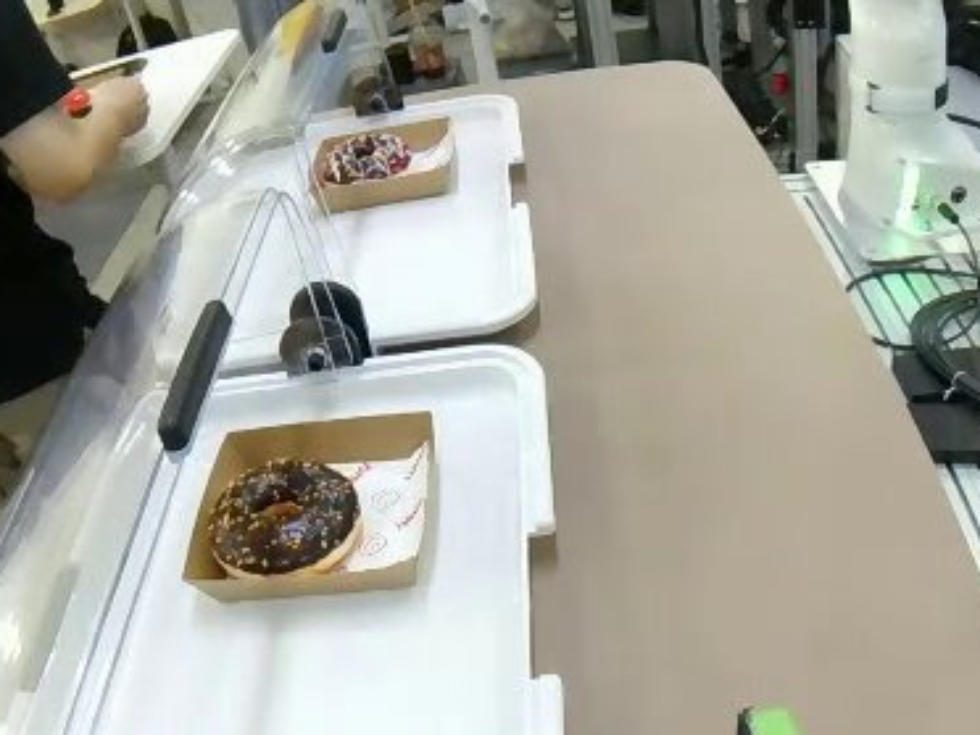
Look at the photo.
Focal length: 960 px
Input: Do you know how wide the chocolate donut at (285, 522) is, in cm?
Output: About 9.1 cm, judging by the image.
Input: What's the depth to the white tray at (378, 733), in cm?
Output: The depth is 47.7 cm.
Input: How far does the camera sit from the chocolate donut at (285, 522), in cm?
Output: About 56.6 cm.
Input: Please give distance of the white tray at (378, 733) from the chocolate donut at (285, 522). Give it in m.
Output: It comes to 0.148 m.
